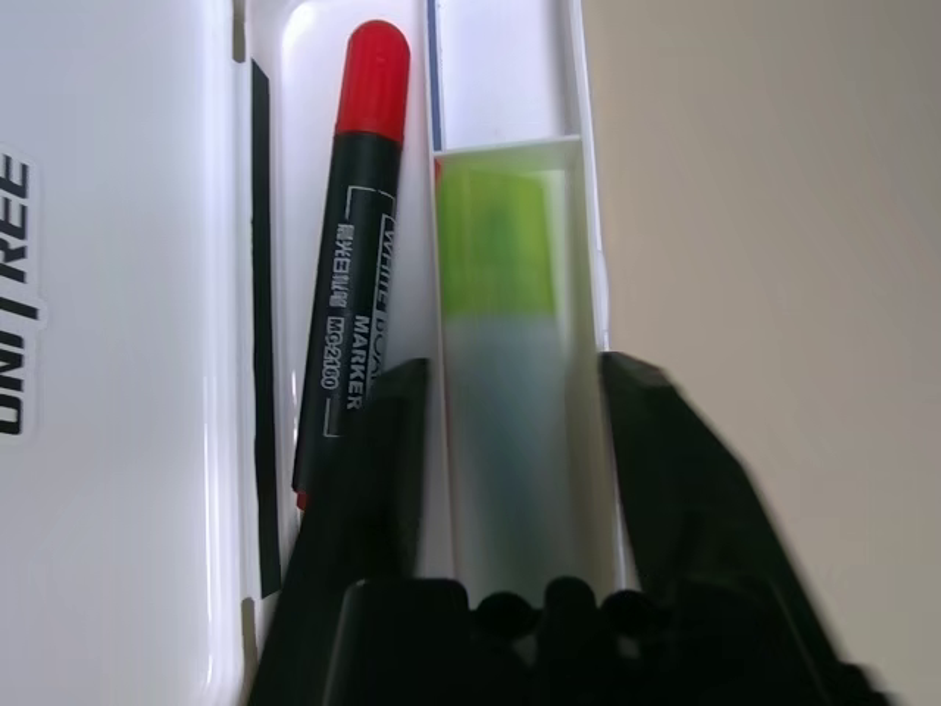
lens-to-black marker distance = 140 mm.
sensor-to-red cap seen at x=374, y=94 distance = 145 mm.
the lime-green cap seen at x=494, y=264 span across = 26 mm.
